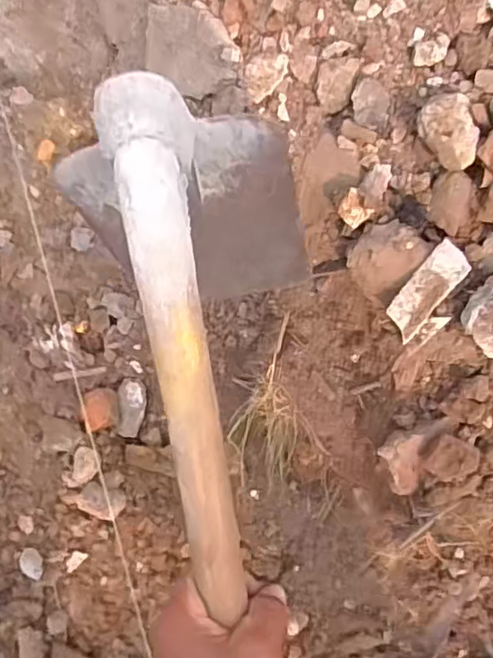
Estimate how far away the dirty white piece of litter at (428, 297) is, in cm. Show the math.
Edges: (461, 250), (396, 325)
Physical size ≈ 10.2 cm
Size in the image = √((461 - 396)² + (325 - 250)²) = 99 px
Focal length ≈ 600 px
Depth = focal length · physical size / size in the image = 600 · 10.2 / 99 = 61.8 cm
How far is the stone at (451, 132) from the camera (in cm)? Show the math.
Edges: (449, 93), (450, 171)
Physical size ≈ 8.0 cm
Size in the image = √((450 - 449)² + (171 - 93)²) = 78 px
Depth = focal length · physical size / size in the image = 600 · 8.0 / 78 = 61.5 cm
